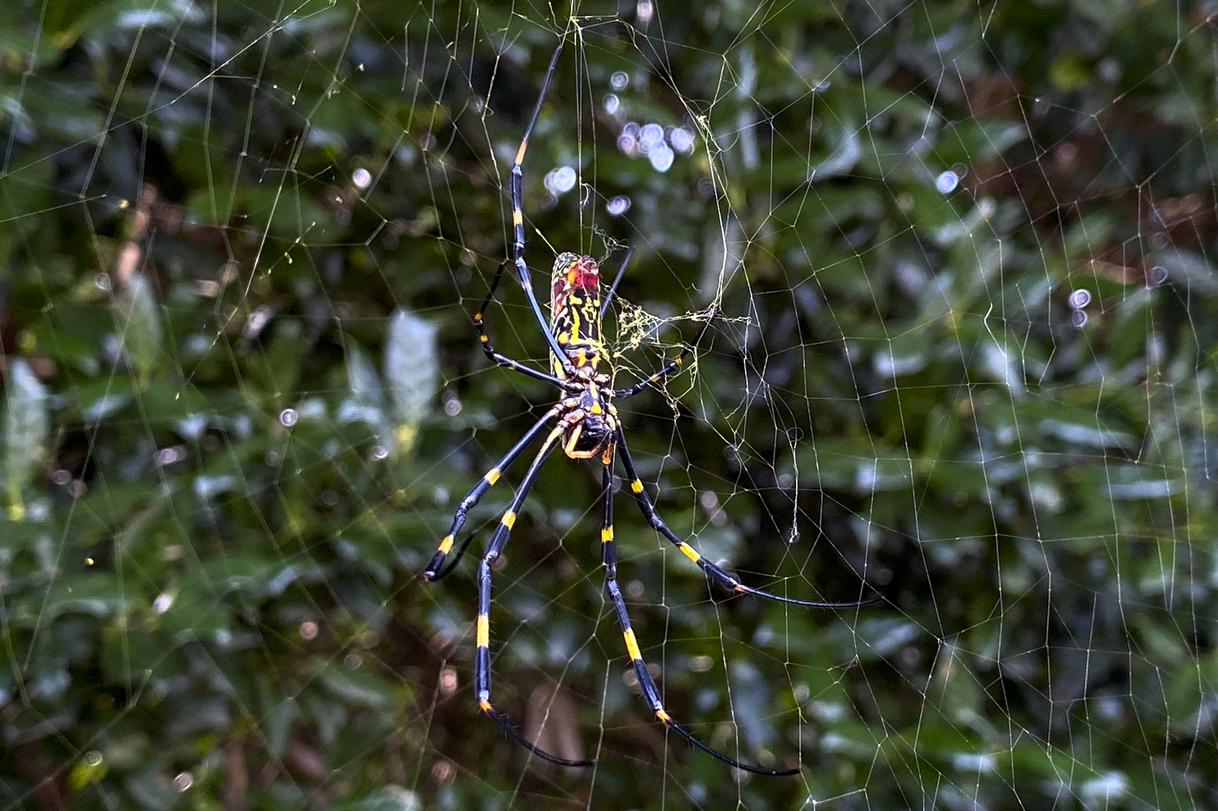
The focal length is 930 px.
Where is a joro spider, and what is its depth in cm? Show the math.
Position in the image: (575, 439)
Edges: (557, 49), (587, 761)
Span in pixels = √((587 - 557)² + (761 - 49)²) = 713 px
True span ≈ 9.8 cm
Depth = focal length · true span / span in pixels = 930 · 9.8 / 713 = 12.8 cm
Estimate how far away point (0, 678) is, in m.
0.114
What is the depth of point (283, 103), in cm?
12.7
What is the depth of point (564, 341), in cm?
12.9
